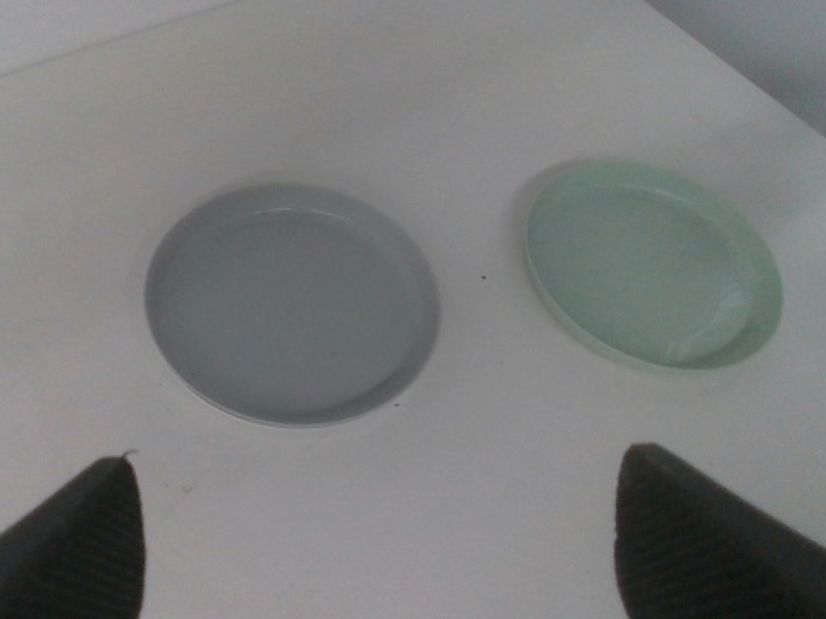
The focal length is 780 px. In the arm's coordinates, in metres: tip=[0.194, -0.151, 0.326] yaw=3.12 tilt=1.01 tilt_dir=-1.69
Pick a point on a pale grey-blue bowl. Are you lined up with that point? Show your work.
Pale grey-blue bowl: at (289, 305)
Spot straight below the gripper: below the picture
Offset right in the picture ≈ -0.002 m
Offset up in the picture ≈ 0.254 m
Picture right, in the arm's axes = (cos(yaw), sin(yaw)) = (cos(3.12), sin(3.12)) = (-1.000, 0.022)
Picture up, in the arm's axes = (-sin(yaw), cos(yaw)) = (-0.022, -1.000)
Move = offset right · picture right + offset up · picture up = -0.002 · (-1.000, 0.022) + 0.254 · (-0.022, -1.000) = (-0.004, -0.254) m
New position = tip + move = (0.194, -0.151) + (-0.004, -0.254) = (0.190, -0.405) m
Distance to move = √((-0.004)² + (-0.254)²) = 0.254 m
Lined up (within 0.02 m)? 0.254 ≥ 0.02, so no
